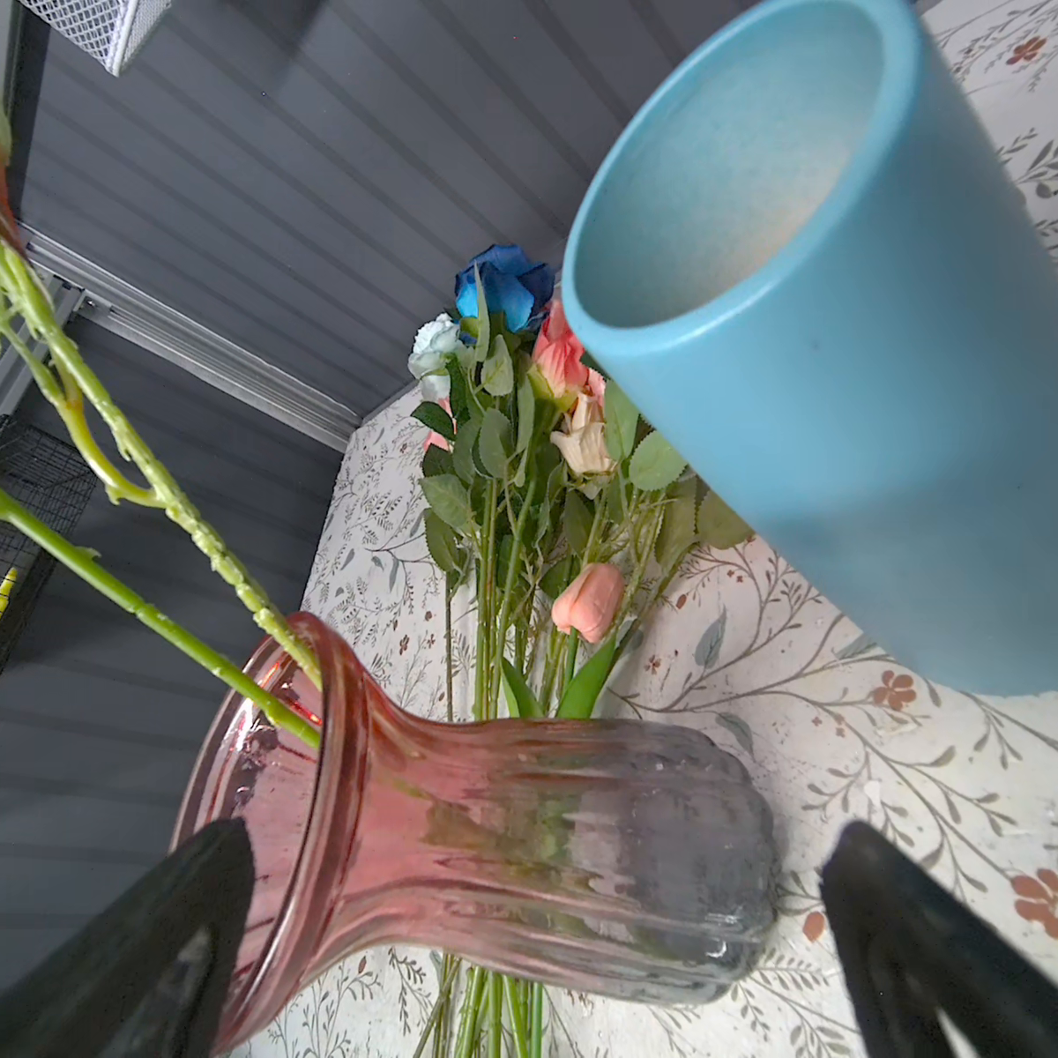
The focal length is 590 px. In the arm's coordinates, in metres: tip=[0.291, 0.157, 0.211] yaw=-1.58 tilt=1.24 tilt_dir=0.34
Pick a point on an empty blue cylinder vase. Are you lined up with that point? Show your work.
Empty blue cylinder vase: at (868, 367)
Going straight down, the gripper lands at: (953, 932)
Error right in the picture ~ 0.066 m (measured parallel to the ground, though from here the point appears left of the landing spot)
Error up in the picture ~ 0.064 m
Picture right, in the arm's axes = (cos(yaw), sin(yaw)) = (cos(-1.58), sin(-1.58)) = (-0.009, -1.000)
Picture up, in the arm's axes = (-sin(yaw), cos(yaw)) = (1.000, -0.009)
Move = error right * picture right + error up * picture up = 0.066 * (-0.009, -1.000) + 0.064 * (1.000, -0.009) = (0.063, -0.067) m
Goal = tip + move = (0.291, 0.157) + (0.063, -0.067) = (0.354, 0.090) m
Length of the move = sqrt(0.063**2 + (-0.067)**2) = 0.092 m
Lined up (within 0.02 m)? 0.092 >= 0.02, so no
